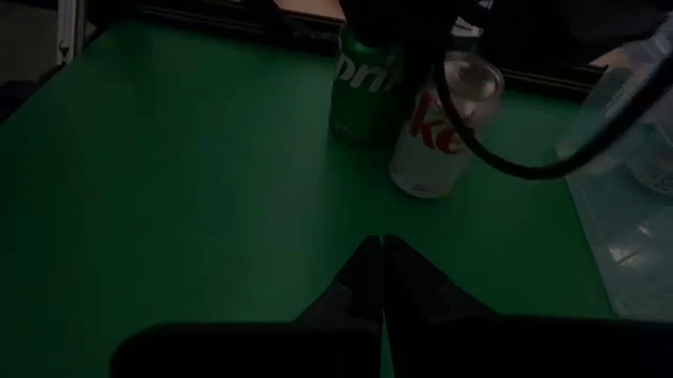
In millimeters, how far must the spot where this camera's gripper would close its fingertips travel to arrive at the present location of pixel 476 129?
185

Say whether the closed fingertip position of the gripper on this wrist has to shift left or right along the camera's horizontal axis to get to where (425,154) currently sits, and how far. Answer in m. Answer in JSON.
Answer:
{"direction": "right", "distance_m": 0.062}

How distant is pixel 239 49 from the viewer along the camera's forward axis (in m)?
0.450

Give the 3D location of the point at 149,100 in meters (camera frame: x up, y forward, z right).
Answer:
(0.098, 0.372, -0.204)

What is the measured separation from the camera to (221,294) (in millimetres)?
254

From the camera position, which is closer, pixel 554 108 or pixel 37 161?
pixel 37 161

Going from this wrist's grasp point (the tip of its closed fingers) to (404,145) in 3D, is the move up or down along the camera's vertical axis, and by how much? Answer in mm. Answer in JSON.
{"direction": "up", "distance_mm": 57}

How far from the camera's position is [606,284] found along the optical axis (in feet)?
0.977

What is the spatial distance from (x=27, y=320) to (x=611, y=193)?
1.539 feet

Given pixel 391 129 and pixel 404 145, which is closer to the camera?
pixel 404 145

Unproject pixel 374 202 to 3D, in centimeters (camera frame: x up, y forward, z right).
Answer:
(-1.1, 32.4, 3.5)

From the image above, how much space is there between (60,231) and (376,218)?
25.8cm

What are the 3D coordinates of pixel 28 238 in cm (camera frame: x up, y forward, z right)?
(-3.8, 26.2, -23.8)

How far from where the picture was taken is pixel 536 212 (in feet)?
1.116

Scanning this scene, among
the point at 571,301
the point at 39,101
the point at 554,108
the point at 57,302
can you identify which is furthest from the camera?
the point at 554,108

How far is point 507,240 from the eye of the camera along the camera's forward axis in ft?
1.034

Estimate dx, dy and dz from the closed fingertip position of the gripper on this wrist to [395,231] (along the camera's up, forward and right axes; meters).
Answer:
(-0.018, 0.198, 0.041)

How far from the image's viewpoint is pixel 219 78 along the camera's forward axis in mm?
409

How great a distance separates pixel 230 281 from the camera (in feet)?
0.856

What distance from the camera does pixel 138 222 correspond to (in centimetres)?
28.2

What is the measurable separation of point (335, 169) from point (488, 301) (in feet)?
0.586

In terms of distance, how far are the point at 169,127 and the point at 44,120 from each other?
0.119 metres

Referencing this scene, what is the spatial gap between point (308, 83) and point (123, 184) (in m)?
0.233

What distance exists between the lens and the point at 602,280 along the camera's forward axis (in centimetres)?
30.0

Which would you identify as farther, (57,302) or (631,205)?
(631,205)

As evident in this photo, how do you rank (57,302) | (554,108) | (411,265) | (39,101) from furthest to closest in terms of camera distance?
(554,108), (39,101), (57,302), (411,265)

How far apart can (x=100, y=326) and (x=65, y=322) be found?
2.3 centimetres
